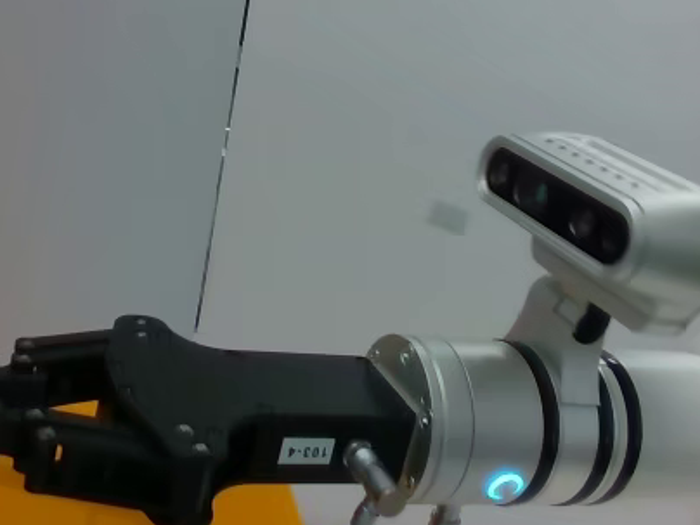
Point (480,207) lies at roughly 0.83 m from the camera.
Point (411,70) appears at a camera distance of 0.86 m.
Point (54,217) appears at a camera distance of 0.69 m.
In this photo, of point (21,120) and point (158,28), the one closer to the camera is point (21,120).
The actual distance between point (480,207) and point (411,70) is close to 0.13 m.
